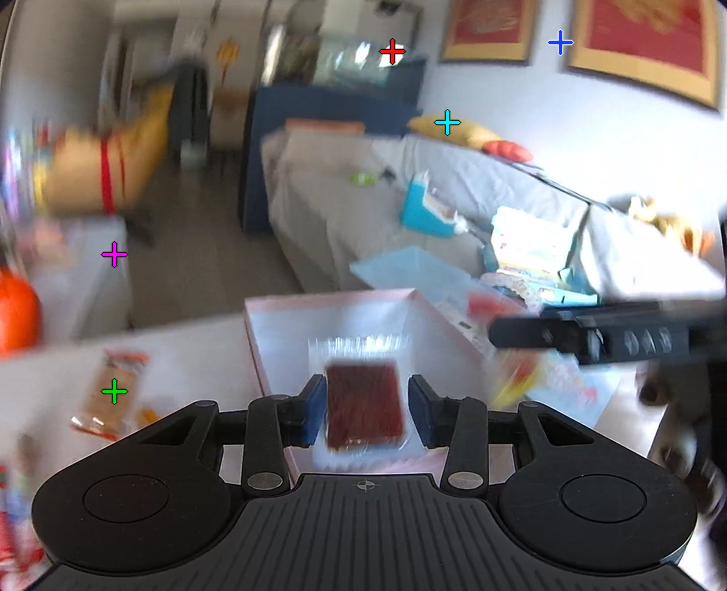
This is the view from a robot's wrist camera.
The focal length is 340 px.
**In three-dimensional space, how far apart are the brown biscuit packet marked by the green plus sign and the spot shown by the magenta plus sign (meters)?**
0.67 metres

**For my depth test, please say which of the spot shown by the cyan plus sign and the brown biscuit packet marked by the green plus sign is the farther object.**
the spot shown by the cyan plus sign

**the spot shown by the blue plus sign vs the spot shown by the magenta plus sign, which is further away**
the spot shown by the blue plus sign

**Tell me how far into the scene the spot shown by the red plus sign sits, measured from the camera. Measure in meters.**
1.68 metres

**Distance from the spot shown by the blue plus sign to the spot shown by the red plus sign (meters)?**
1.07 metres

